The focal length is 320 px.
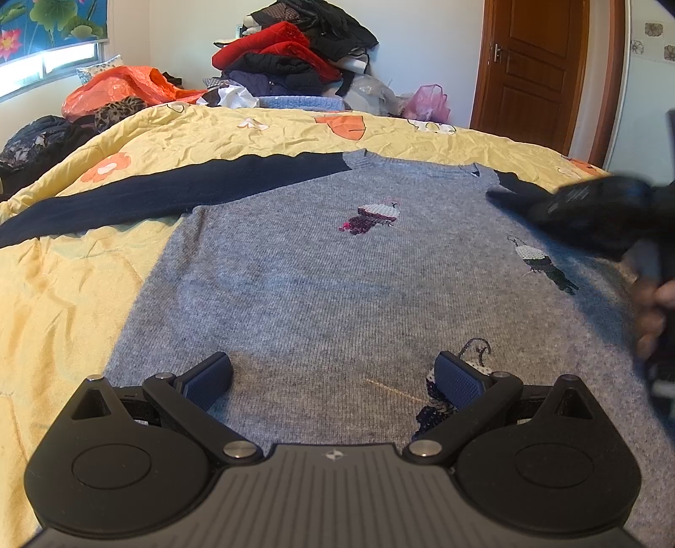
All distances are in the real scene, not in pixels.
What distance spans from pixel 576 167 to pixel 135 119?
36.65 inches

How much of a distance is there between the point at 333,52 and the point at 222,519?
6.195 feet

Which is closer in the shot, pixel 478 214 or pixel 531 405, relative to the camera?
pixel 531 405

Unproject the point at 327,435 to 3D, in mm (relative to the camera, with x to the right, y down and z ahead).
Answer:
(-2, 63, 119)

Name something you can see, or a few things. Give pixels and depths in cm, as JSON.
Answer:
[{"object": "yellow quilt", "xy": [63, 287], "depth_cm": 17.5}, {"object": "sequinned bird", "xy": [435, 405], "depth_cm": 13.1}]

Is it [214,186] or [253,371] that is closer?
[253,371]

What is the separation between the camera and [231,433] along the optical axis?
65 mm

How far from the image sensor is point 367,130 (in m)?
0.49

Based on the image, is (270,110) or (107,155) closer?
(107,155)

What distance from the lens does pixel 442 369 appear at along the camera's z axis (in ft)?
0.41

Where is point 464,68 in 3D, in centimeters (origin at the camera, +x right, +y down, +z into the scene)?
(93.7, -151.8, 173.8)

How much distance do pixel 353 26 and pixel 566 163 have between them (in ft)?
5.98

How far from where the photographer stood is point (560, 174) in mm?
443

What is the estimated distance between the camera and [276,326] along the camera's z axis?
6.46 inches

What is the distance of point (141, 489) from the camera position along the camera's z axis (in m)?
0.04

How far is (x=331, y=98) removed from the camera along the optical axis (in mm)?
773

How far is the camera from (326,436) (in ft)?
0.39

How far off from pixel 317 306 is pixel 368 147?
1.089ft
